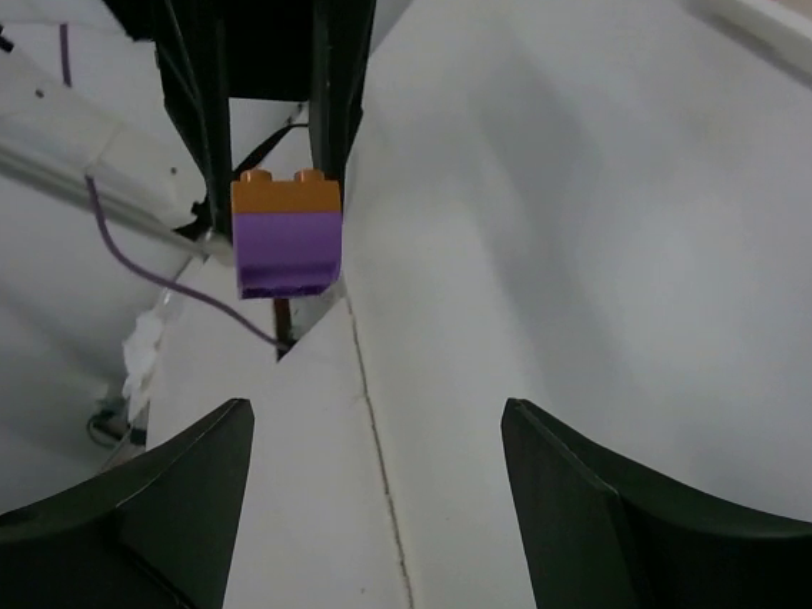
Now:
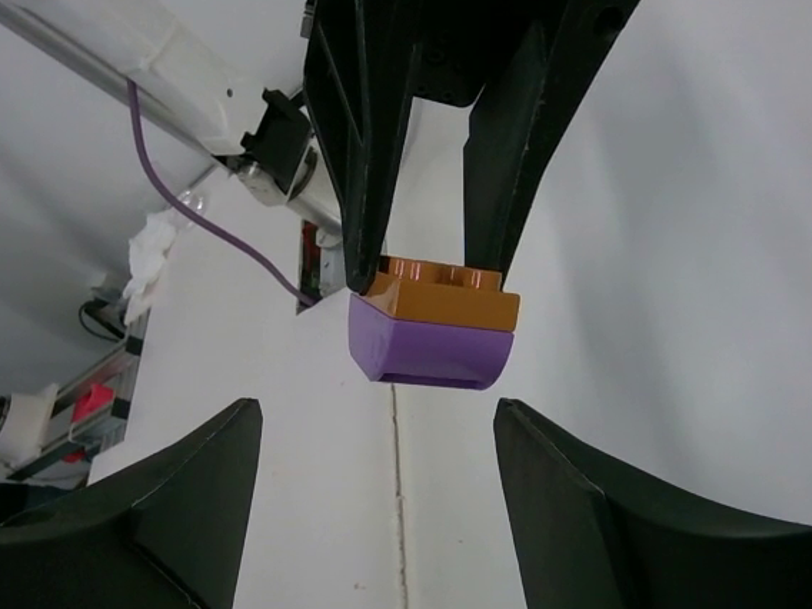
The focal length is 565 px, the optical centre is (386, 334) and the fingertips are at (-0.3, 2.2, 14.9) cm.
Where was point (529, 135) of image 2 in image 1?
[328, 74]
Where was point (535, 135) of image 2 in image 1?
[332, 72]
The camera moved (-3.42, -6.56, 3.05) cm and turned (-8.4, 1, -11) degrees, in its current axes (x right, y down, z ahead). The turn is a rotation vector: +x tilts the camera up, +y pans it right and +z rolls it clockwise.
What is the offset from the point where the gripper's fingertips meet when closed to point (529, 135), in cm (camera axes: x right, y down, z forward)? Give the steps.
In image 1: (328, 74)
Lens distortion: small
Corrected for the turn = (328, 74) rotated by (8.4, -1, 11) degrees = (376, -43)
Shift in y = -43 - 135 = -178 px
Pixels from centre = -43 - 334 = -377 px
Depth = (focal length * move down - pixels from centre * move ahead) / shift = (565 * (-6.56) - (-377) * 3.05) / (-178) = (-3706.4 - (-1149.85)) / (-178) = -2556.55 / (-178) = 14.4 cm
Right of the camera = (x - centre x) * depth / focal length = (529 - 386) * 14.4 / 565 = 3.6 cm
Down from the camera = (y - centre y) * depth / focal length = (135 - 334) * 14.4 / 565 = -5.1 cm
From the fingertips = (right, down, depth) - fingertips = (3.6, -5.1, 14.4) - (-0.3, 2.2, 14.9) = (3.9, -7.3, -0.5) cm
Between the fingers? no
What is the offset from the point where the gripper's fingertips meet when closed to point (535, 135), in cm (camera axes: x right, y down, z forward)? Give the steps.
In image 1: (332, 72)
Lens distortion: small
Corrected for the turn = (332, 72) rotated by (8.4, -1, 11) degrees = (381, -44)
Shift in y = -44 - 135 = -179 px
Pixels from centre = -44 - 334 = -378 px
Depth = (focal length * move down - pixels from centre * move ahead) / shift = (565 * (-6.56) - (-378) * 3.05) / (-179) = (-3706.4 - (-1152.9)) / (-179) = -2553.5 / (-179) = 14.3 cm
Right of the camera = (x - centre x) * depth / focal length = (535 - 386) * 14.3 / 565 = 3.8 cm
Down from the camera = (y - centre y) * depth / focal length = (135 - 334) * 14.3 / 565 = -5.0 cm
From the fingertips = (right, down, depth) - fingertips = (3.8, -5.0, 14.3) - (-0.3, 2.2, 14.9) = (4.1, -7.2, -0.6) cm
Between the fingers? no
